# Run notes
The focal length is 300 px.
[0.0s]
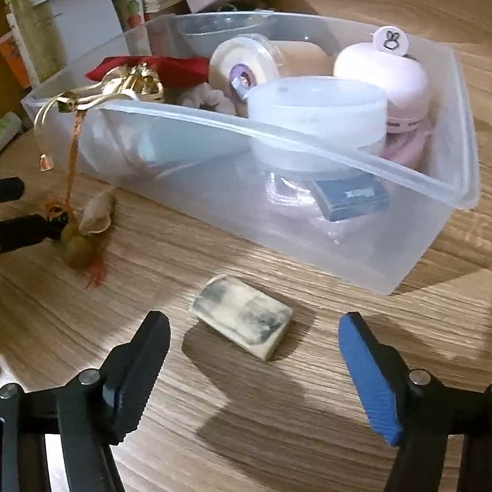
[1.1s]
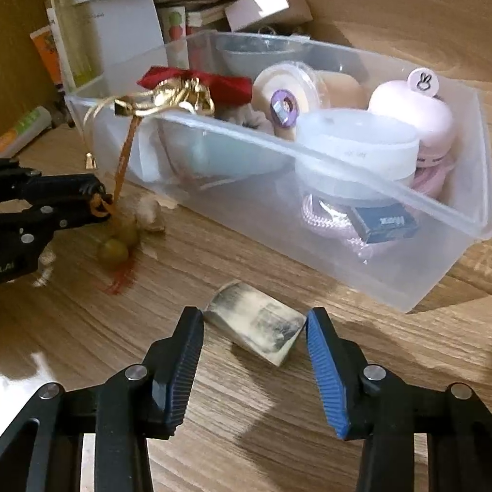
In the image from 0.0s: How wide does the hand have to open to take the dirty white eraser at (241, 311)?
Maybe 2.4 centimetres.

